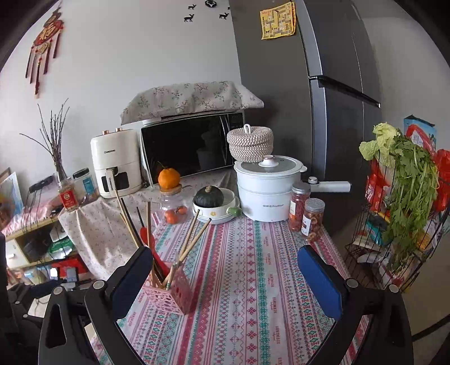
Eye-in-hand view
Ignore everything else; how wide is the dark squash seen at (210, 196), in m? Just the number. 0.098
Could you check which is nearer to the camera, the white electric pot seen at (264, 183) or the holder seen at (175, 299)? holder
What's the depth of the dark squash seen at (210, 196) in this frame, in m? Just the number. 0.568
